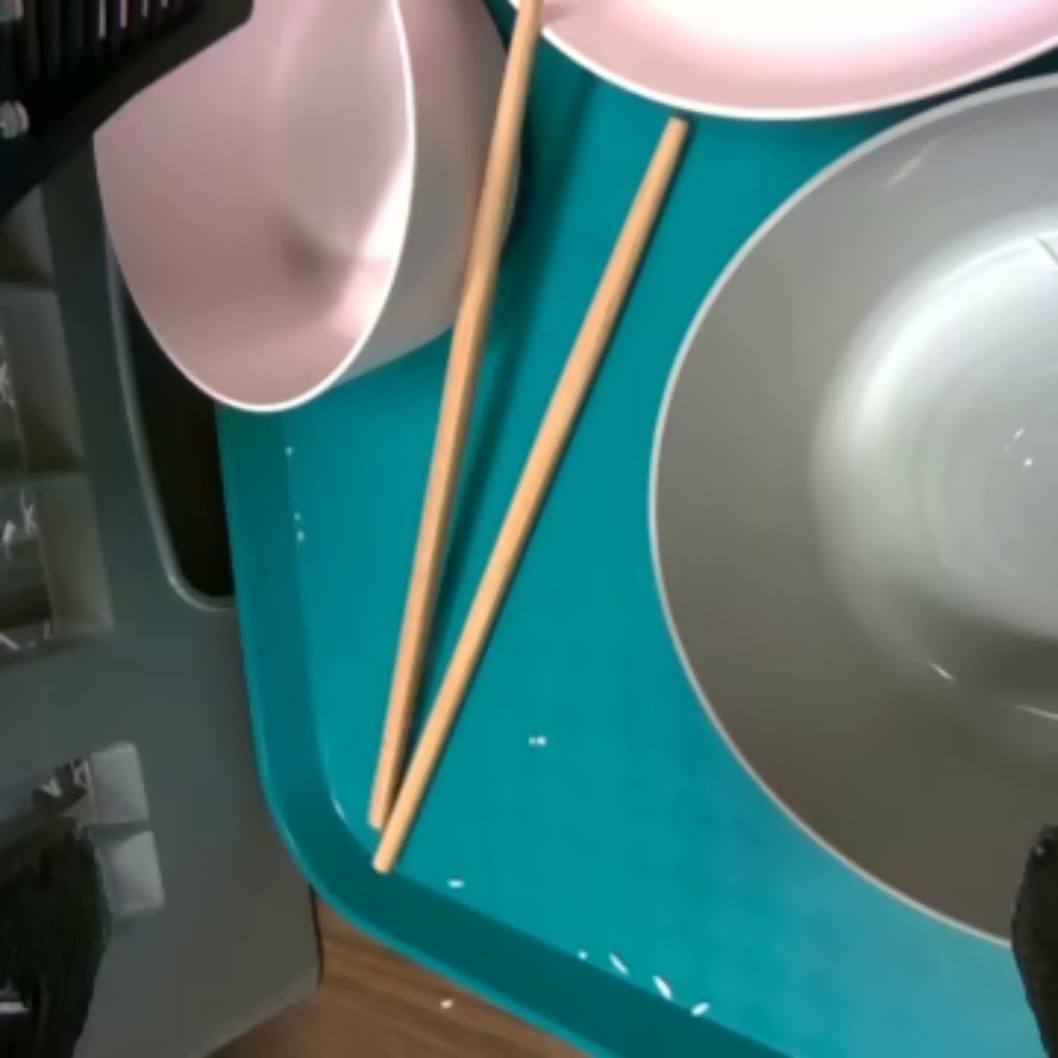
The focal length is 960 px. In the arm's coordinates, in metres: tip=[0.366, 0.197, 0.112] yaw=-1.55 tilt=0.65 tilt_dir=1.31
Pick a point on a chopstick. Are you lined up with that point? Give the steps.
Chopstick: at (606, 307)
Where the gripper would land if it went straight down: (897, 592)
Offset right in the image ~ -0.069 m
Offset up in the image ~ 0.049 m
Image right, in the arm's axes = (cos(yaw), sin(yaw)) = (cos(-1.55), sin(-1.55)) = (0.021, -1.000)
Image up, in the arm's axes = (-sin(yaw), cos(yaw)) = (1.000, 0.021)
Move = offset right * image right + offset up * image up = -0.069 * (0.021, -1.000) + 0.049 * (1.000, 0.021) = (0.048, 0.070) m
Target = tip + move = (0.366, 0.197) + (0.048, 0.070) = (0.414, 0.267) m
Distance to move = sqrt(0.048**2 + 0.070**2) = 0.085 m
Lined up (within 0.02 m)? 0.085 >= 0.02, so no
